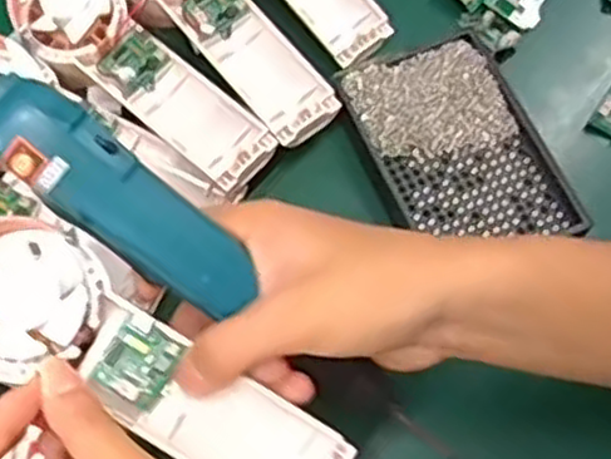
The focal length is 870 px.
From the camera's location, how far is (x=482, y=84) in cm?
49.8

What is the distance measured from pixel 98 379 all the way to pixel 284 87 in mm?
212

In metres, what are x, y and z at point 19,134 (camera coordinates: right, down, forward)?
(-0.110, -0.036, 0.327)

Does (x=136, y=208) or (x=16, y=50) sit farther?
(x=16, y=50)

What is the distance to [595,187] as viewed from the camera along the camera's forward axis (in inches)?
20.31

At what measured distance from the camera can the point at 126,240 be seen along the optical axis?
0.34 meters

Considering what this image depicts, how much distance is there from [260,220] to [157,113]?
0.14 m

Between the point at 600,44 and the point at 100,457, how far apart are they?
15.28 inches

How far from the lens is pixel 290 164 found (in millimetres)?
488

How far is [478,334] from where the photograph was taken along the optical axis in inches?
14.05

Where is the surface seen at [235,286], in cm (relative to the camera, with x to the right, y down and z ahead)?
(-2.8, 2.3, 35.0)

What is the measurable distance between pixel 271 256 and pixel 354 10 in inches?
8.89

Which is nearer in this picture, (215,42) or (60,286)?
(60,286)

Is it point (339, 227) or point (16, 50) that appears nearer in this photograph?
point (339, 227)

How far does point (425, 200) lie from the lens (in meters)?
0.48

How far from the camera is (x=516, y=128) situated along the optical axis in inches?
19.47

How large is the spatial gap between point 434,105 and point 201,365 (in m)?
0.23

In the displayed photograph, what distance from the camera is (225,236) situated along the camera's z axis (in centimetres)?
35.7

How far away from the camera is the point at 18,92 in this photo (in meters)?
0.33

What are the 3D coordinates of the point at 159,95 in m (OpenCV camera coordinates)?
(-0.082, -0.076, 0.488)

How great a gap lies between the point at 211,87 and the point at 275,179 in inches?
2.47
